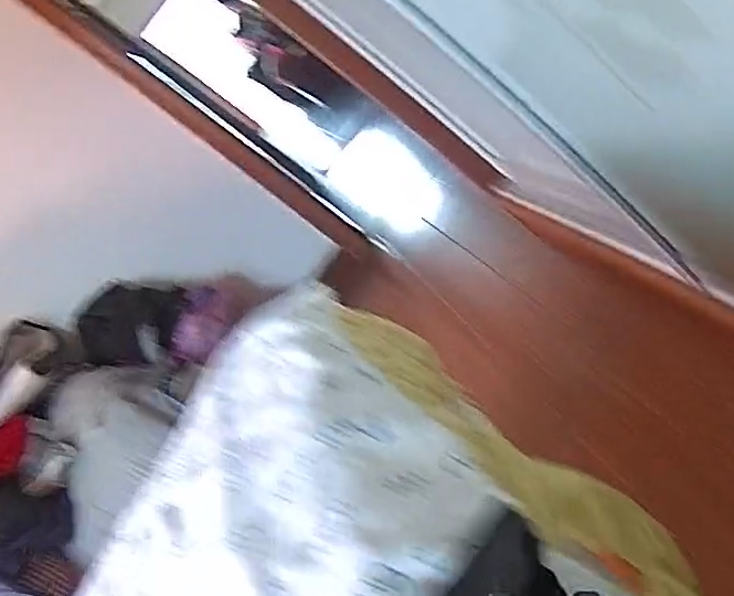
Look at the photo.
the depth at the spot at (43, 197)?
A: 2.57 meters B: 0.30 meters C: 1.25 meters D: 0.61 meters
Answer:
A
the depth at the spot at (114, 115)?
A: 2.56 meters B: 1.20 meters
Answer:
A
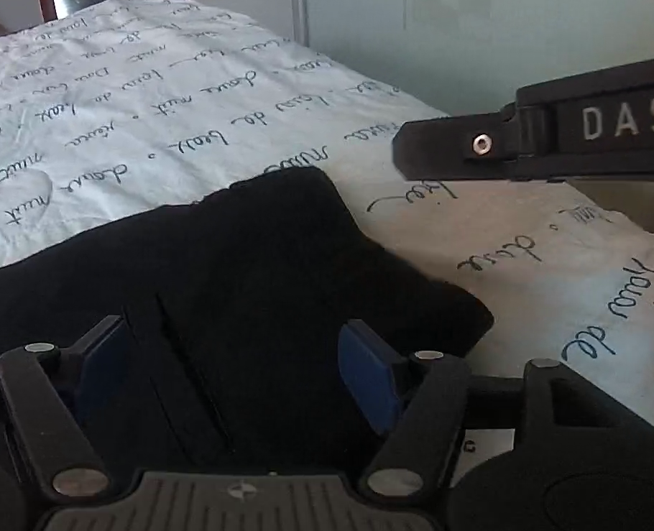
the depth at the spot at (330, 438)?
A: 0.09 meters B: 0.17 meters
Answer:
B
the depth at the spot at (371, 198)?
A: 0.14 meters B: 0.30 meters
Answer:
B
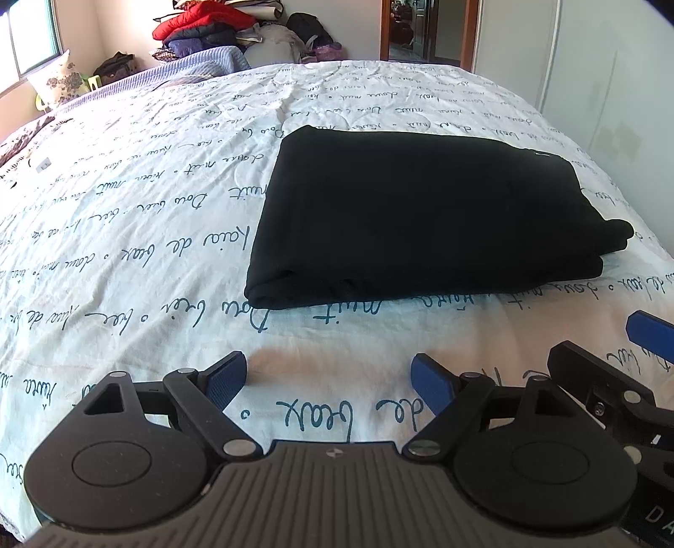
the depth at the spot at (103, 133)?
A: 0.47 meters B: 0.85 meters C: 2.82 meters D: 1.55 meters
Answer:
A
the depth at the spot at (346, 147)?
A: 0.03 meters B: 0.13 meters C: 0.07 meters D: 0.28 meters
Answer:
D
